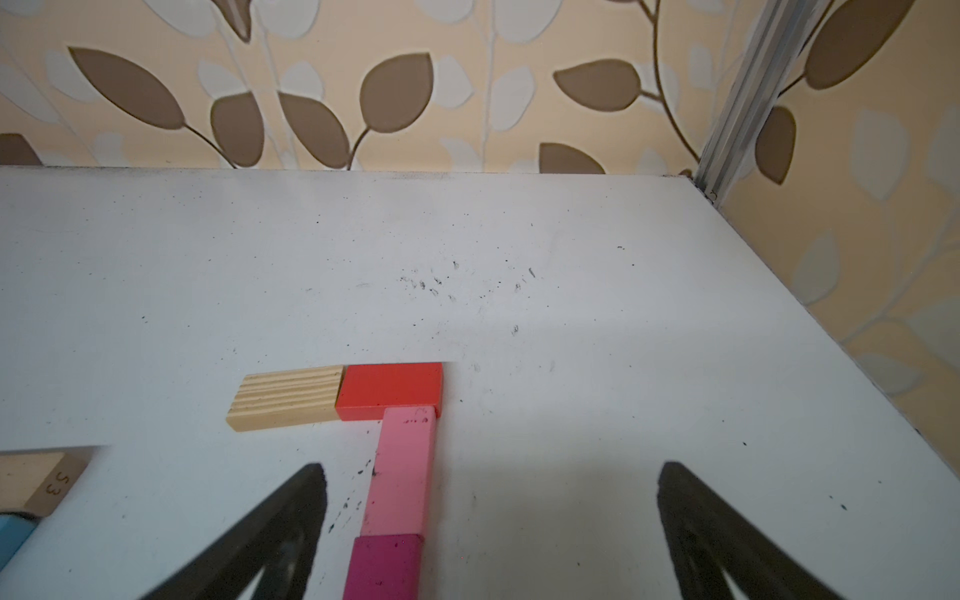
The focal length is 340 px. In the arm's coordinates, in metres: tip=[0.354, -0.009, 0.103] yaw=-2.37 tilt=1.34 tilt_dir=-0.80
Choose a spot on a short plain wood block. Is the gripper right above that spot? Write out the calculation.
Short plain wood block: pixel (281, 398)
Going straight down, the gripper lands at: (485, 583)
Gap right in the image ~ -0.127 m
Gap up in the image ~ 0.080 m
Image right, in the arm's axes = (cos(yaw), sin(yaw)) = (cos(-2.37), sin(-2.37)) = (-0.717, -0.697)
Image up, in the arm's axes = (-sin(yaw), cos(yaw)) = (0.697, -0.717)
Move = gap right * image right + gap up * image up = -0.127 * (-0.717, -0.697) + 0.080 * (0.697, -0.717) = (0.147, 0.031) m
New position = tip + move = (0.354, -0.009) + (0.147, 0.031) = (0.501, 0.022) m
Distance to move = sqrt(0.147**2 + 0.031**2) = 0.150 m
Lined up (within 0.02 m)? 0.150 >= 0.02, so no
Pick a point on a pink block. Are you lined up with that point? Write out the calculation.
Pink block: pixel (398, 496)
Going straight down, the gripper lands at: (485, 583)
Gap right in the image ~ -0.044 m
Gap up in the image ~ 0.029 m
Image right, in the arm's axes = (cos(yaw), sin(yaw)) = (cos(-2.37), sin(-2.37)) = (-0.717, -0.697)
Image up, in the arm's axes = (-sin(yaw), cos(yaw)) = (0.697, -0.717)
Move = gap right * image right + gap up * image up = -0.044 * (-0.717, -0.697) + 0.029 * (0.697, -0.717) = (0.052, 0.010) m
New position = tip + move = (0.354, -0.009) + (0.052, 0.010) = (0.406, 0.001) m
Distance to move = sqrt(0.052**2 + 0.010**2) = 0.053 m
Lined up (within 0.02 m)? 0.053 >= 0.02, so no
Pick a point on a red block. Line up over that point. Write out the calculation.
Red block: pixel (378, 386)
Going straight down, the gripper lands at: (485, 583)
Gap right in the image ~ -0.070 m
Gap up in the image ~ 0.090 m
Image right, in the arm's axes = (cos(yaw), sin(yaw)) = (cos(-2.37), sin(-2.37)) = (-0.717, -0.697)
Image up, in the arm's axes = (-sin(yaw), cos(yaw)) = (0.697, -0.717)
Move = gap right * image right + gap up * image up = -0.070 * (-0.717, -0.697) + 0.090 * (0.697, -0.717) = (0.113, -0.016) m
New position = tip + move = (0.354, -0.009) + (0.113, -0.016) = (0.467, -0.025) m
Distance to move = sqrt(0.113**2 + (-0.016)**2) = 0.114 m
Lined up to begin with (within 0.02 m)? 0.114 >= 0.02, so no
